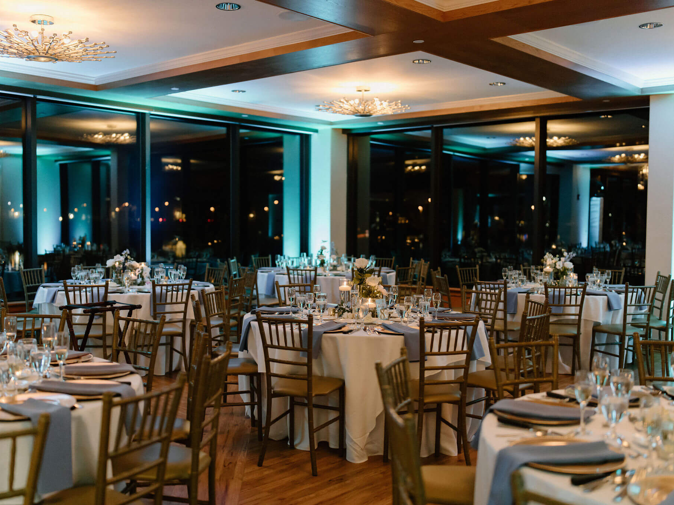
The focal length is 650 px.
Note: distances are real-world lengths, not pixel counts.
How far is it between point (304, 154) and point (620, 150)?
227 inches

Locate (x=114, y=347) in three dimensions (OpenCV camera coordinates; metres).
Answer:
(-1.45, 0.62, 4.19)

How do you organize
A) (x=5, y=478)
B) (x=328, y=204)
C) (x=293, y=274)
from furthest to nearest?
(x=328, y=204) > (x=293, y=274) > (x=5, y=478)

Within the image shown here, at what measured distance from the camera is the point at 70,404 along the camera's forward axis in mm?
2823

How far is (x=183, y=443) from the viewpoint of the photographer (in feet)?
14.2

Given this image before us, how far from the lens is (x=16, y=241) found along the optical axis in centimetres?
885

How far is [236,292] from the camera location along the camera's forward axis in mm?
7620

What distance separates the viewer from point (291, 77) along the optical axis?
346 inches

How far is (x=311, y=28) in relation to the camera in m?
6.47

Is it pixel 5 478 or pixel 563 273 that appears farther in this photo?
pixel 563 273

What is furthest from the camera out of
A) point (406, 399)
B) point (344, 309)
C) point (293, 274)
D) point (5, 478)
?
point (293, 274)

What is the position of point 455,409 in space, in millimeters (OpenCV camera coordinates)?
(921, 1222, 5027)

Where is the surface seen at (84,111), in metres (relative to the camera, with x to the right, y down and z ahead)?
(-3.76, -2.11, 9.60)

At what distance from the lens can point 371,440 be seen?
4.87 m

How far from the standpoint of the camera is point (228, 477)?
443cm

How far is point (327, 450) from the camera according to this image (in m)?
5.03

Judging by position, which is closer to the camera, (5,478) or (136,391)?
(5,478)

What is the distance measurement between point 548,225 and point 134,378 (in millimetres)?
8521

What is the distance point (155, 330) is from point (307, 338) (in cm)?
106

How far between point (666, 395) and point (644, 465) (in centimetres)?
106

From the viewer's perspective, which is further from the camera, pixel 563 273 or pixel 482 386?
pixel 563 273

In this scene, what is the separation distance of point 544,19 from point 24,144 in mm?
6985

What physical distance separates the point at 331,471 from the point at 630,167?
745 cm
